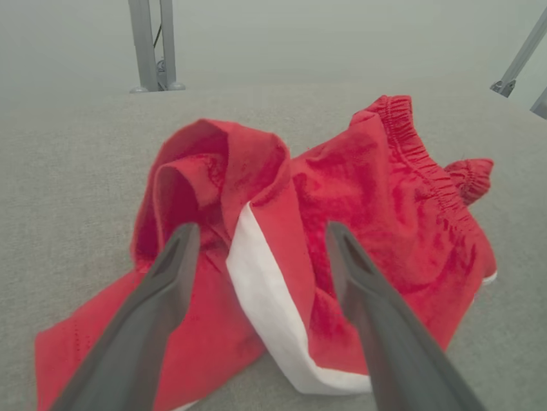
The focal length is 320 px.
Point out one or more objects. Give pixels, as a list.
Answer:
- garment [319,221]

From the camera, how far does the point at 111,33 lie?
525 millimetres

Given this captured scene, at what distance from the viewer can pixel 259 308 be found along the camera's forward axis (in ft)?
0.466

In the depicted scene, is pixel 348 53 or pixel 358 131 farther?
pixel 348 53

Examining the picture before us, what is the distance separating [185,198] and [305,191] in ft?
0.249

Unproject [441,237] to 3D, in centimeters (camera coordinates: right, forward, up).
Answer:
(9.6, 18.0, -1.8)

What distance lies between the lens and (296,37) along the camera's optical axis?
0.664 meters

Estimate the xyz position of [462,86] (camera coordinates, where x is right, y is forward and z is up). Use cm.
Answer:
(33.2, 55.3, 21.0)

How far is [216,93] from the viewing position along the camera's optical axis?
0.370 metres

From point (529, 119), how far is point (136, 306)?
2.039 ft

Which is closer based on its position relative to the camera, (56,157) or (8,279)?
(8,279)

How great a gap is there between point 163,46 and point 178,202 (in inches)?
21.90

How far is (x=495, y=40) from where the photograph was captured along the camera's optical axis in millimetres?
871

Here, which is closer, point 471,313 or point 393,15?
point 471,313

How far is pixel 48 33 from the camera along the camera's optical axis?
1.605ft

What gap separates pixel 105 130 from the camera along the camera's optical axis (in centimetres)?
28.3

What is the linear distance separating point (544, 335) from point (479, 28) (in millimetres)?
904

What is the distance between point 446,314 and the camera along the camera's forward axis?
156 millimetres
